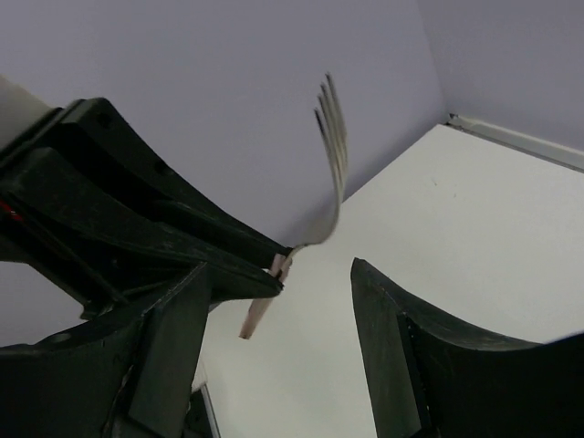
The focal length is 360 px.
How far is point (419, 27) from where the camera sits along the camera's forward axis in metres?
0.680

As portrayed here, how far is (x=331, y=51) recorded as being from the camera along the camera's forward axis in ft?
2.098

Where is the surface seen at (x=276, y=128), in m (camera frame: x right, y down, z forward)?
(-0.031, -0.174, 0.671)

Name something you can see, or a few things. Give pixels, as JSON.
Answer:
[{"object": "fork", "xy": [338, 172]}]

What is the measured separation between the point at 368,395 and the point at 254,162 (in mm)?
440

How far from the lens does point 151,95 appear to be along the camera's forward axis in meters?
0.565

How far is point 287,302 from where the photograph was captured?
0.673m

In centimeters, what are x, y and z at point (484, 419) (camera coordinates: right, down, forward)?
(2.8, 2.9, 5.2)

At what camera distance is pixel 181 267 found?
0.551ft

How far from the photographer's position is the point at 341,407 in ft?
1.644

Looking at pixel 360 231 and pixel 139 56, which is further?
pixel 360 231

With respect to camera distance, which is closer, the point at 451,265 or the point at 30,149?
the point at 30,149

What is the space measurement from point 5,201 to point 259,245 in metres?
0.108

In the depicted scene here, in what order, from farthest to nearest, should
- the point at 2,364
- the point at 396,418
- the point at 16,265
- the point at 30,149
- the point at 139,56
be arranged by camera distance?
the point at 16,265 > the point at 139,56 > the point at 30,149 > the point at 396,418 > the point at 2,364

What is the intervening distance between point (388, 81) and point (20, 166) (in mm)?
692

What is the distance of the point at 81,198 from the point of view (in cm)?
14.9

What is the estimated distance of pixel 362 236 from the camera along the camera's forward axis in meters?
0.686

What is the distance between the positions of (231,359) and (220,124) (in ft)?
1.379
